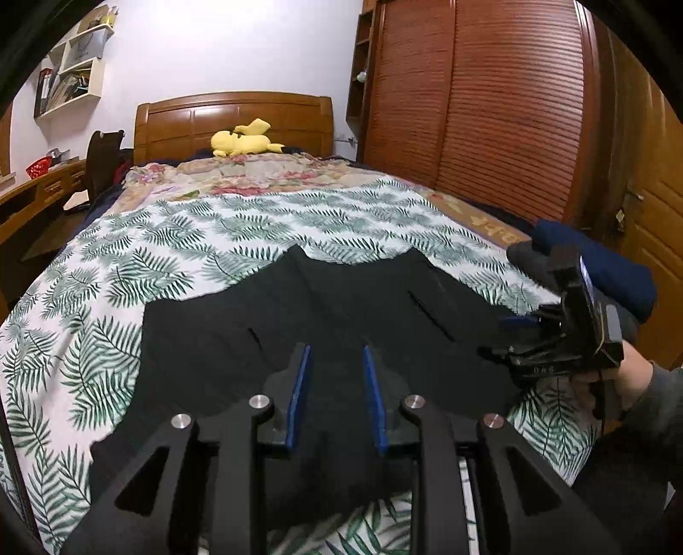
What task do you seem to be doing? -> Folding dark clothing on a bed
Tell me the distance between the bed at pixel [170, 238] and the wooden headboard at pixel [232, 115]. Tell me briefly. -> Just about 142.8 cm.
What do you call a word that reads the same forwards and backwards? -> A palindrome
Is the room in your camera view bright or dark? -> Bright
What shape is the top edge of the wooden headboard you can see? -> It is a gently curved arch, higher in the middle than at the ends.
